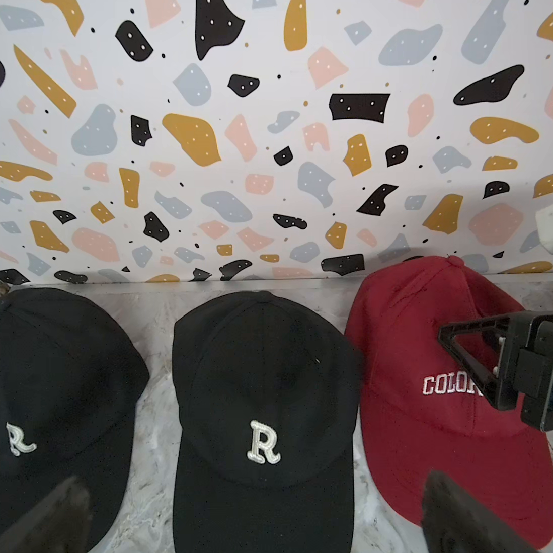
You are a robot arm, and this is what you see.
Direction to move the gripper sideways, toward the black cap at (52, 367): left.
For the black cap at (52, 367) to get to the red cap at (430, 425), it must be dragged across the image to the right.
